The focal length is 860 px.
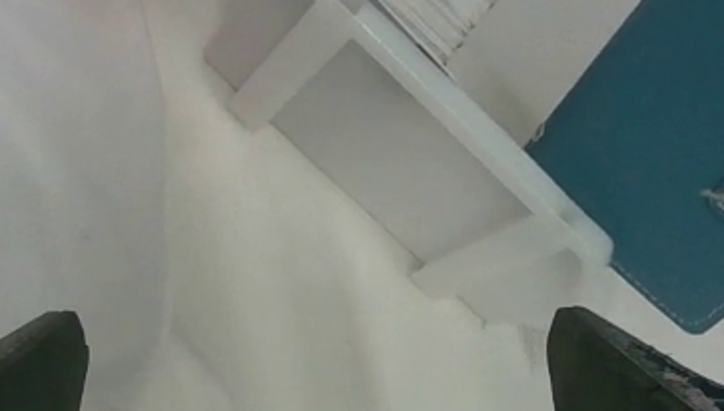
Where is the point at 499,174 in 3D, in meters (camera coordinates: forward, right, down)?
(0.253, 0.040, -0.009)

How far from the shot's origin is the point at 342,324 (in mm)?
295

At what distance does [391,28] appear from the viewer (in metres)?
0.245

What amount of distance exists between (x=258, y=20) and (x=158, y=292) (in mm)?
93

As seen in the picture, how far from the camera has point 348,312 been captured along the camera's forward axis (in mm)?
298

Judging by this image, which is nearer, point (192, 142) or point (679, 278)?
point (679, 278)

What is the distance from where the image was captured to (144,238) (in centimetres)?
23.4

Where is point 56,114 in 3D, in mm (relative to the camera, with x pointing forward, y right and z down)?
(216, -77, -23)

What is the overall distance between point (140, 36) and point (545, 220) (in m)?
0.134

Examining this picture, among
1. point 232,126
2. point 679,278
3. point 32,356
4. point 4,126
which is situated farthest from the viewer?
point 232,126

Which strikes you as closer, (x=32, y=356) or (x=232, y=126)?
(x=32, y=356)

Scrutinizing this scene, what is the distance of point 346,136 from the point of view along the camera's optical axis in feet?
0.945

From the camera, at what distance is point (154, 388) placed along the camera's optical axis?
247 mm

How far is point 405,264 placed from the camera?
0.317m

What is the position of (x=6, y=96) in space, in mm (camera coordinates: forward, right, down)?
(203, -85, -26)

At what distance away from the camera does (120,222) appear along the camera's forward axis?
0.740ft

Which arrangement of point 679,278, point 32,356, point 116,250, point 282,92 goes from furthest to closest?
point 282,92
point 679,278
point 116,250
point 32,356

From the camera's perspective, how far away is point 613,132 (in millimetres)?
246

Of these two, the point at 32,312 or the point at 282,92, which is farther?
the point at 282,92

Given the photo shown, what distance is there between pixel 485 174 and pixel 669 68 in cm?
6.1

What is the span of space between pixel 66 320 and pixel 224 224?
0.489 ft

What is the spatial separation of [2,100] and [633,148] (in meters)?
0.166

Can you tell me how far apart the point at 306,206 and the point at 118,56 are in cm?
8.7
